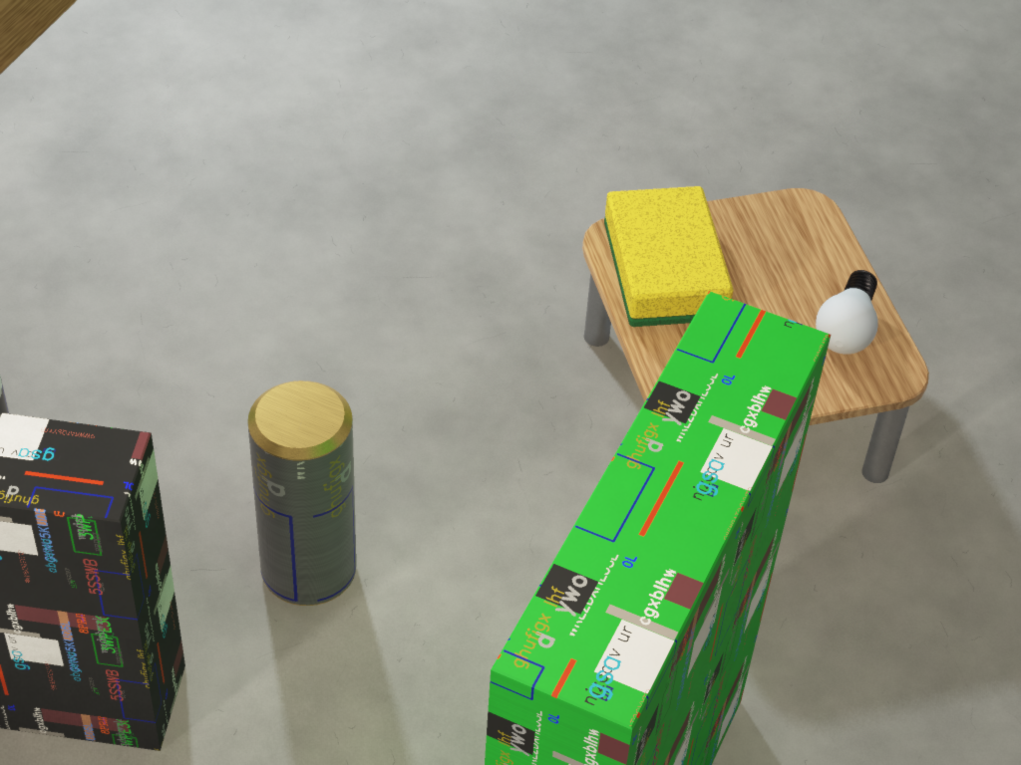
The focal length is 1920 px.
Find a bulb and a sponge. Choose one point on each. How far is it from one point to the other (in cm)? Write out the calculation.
Bulb: pixel (850, 315), depth ≈ 106.0 cm
Sponge: pixel (664, 253), depth ≈ 109.5 cm
Difference in the image plane ≈ 10.6 cm
Depth difference = 109.5 - 106.0 = 3.5 cm
Distance = sqrt(difference in the image plane^2 + depth difference^2) = sqrt(10.6^2 + 3.5^2) = 11.2 cm
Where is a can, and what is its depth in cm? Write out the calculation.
Location: (304, 491)
Edge pixels: (255, 494), (354, 491)
Size in pixels = sqrt((354 - 255)^2 + (494 - 491)^2) = 99 px
True size ≈ 5.2 cm
Depth = focal length * true size / size in pixels = 1920 * 5.2 / 99 = 100.8 cm
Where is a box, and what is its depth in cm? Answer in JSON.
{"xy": [666, 559], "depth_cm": 73.1}
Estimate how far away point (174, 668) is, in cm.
100.2
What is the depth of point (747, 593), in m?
0.869
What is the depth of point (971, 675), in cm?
104.6
